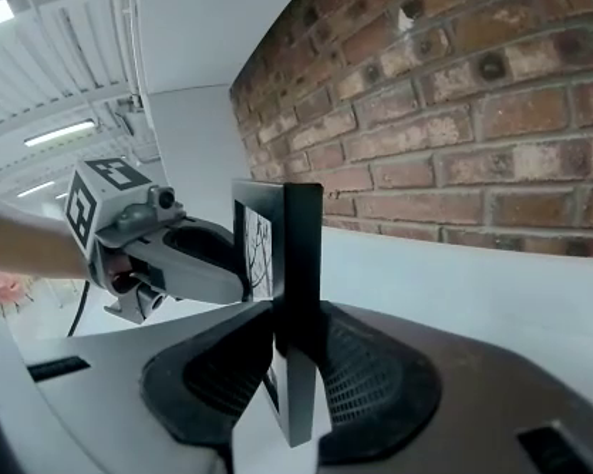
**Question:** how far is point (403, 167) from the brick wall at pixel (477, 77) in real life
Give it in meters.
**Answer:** 0.176 m

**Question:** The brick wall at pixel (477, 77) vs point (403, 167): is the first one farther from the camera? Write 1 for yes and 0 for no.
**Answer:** 0

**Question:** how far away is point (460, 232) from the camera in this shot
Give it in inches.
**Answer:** 11.5 in

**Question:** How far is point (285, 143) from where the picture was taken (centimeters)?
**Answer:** 56.4 cm

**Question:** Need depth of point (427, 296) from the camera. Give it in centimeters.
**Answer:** 27.7 cm

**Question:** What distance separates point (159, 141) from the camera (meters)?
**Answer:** 0.457 m

